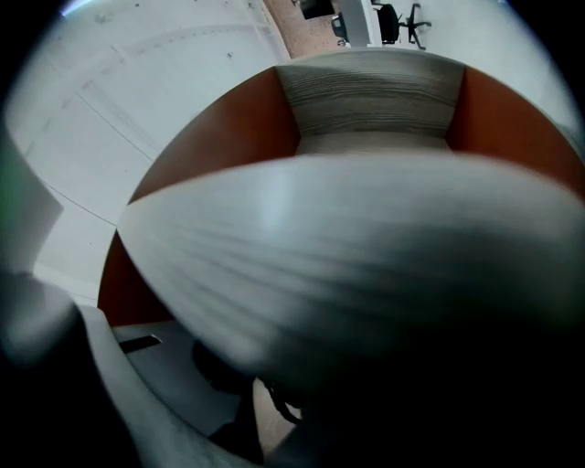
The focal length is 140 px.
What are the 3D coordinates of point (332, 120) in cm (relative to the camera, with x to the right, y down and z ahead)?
(6.7, -19.2, 19.4)

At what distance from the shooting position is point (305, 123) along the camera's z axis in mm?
211

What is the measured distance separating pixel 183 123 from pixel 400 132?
0.966 feet

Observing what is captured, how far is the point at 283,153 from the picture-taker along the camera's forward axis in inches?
7.21

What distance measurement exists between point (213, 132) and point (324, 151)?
17.8cm

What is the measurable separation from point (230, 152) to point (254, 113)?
0.060m

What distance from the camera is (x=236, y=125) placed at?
99 millimetres

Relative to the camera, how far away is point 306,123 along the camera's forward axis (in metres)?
0.210

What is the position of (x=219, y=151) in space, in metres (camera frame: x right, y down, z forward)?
(-0.056, -0.062, 0.090)

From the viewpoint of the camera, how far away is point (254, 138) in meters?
0.123

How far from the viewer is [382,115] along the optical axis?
158 mm

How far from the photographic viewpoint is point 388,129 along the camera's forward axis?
6.87 inches

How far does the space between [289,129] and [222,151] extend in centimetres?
14.8

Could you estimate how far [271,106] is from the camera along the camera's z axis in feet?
0.454

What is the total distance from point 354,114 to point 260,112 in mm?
157

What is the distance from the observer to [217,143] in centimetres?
8.6

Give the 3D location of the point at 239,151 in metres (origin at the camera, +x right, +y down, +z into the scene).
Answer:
(-0.048, -0.072, 0.109)
